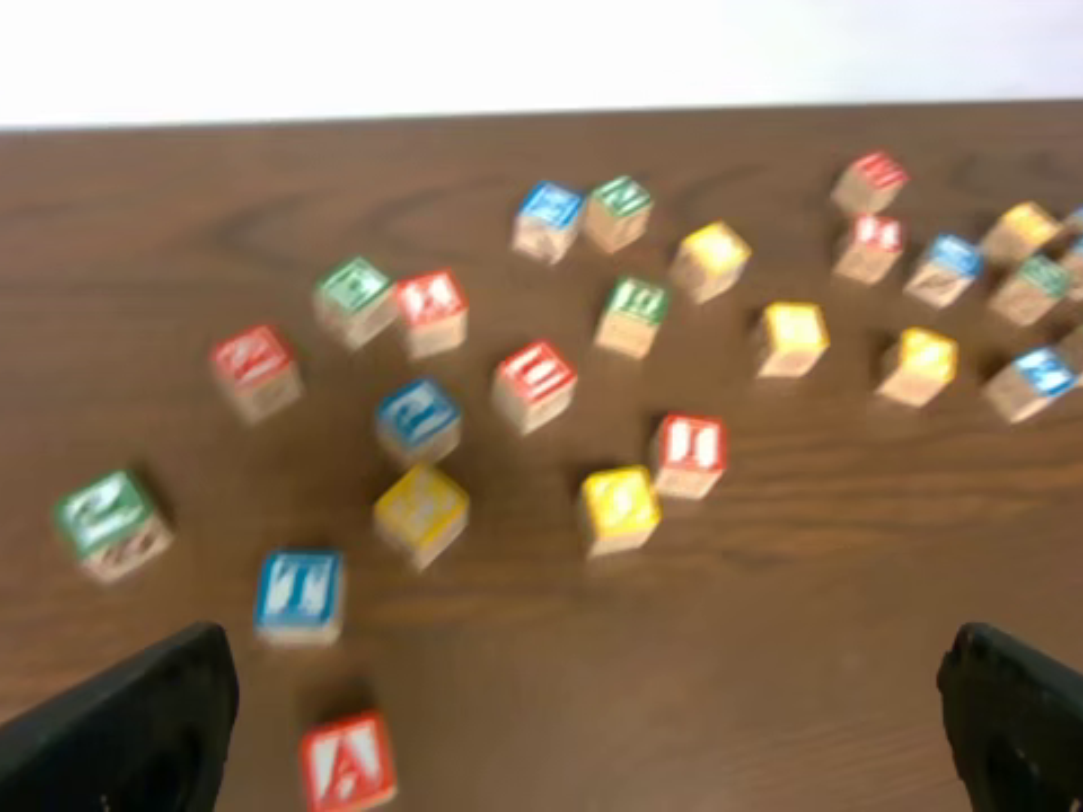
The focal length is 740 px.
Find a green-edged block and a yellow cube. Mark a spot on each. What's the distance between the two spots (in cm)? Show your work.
Green-edged block: at (626, 199), depth ≈ 45.2 cm
Yellow cube: at (619, 499), depth ≈ 34.7 cm
Offset in the image plane ≈ 17.2 cm
Depth offset = 45.2 - 34.7 = 10.5 cm
Distance = √(offset in the image plane² + depth offset²) = √(17.2² + 10.5²) = 20.2 cm
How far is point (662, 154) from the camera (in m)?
0.52
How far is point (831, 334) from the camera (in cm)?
46.3
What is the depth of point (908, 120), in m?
0.60
